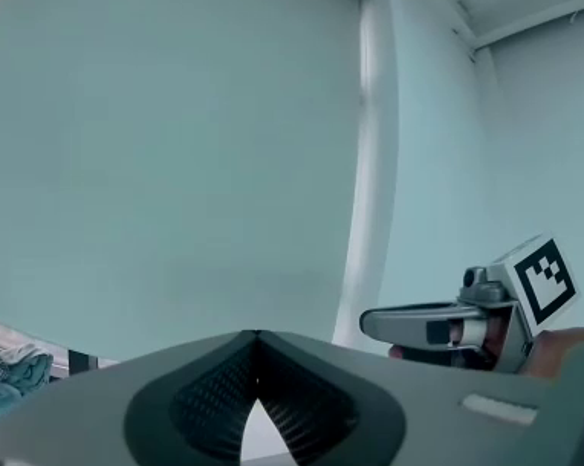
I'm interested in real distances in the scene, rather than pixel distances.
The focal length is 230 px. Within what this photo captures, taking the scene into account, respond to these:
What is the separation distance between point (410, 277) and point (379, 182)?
0.373 meters

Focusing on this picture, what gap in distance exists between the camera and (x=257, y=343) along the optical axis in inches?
4.10

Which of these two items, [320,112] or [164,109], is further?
[320,112]

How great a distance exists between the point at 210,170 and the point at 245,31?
0.578m

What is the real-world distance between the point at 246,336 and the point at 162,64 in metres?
0.853

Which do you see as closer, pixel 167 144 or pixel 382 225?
pixel 167 144

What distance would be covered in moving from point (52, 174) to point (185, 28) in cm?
67.5

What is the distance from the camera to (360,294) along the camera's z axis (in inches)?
33.34

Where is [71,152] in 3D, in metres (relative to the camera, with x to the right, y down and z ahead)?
(-0.646, -0.236, 0.471)

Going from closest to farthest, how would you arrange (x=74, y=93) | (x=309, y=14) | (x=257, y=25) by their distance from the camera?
(x=74, y=93)
(x=257, y=25)
(x=309, y=14)

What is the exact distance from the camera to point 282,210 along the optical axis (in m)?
0.778

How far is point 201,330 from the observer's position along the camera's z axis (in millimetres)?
680

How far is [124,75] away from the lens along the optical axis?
1.693ft

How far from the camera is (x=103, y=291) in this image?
54.5 centimetres

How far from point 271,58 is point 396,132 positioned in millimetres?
543

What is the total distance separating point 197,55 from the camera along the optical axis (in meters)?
0.615

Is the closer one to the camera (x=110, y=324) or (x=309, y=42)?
(x=110, y=324)

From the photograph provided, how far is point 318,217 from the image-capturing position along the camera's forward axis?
0.840 metres

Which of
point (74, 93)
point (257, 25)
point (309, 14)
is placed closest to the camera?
point (74, 93)

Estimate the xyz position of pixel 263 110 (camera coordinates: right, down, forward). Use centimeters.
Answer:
(-8.9, -42.5, 73.2)

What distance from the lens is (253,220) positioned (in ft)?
2.418

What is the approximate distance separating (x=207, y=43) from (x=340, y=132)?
60.3 cm

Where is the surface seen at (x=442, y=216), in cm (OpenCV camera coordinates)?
(65.5, -6.5, 93.7)
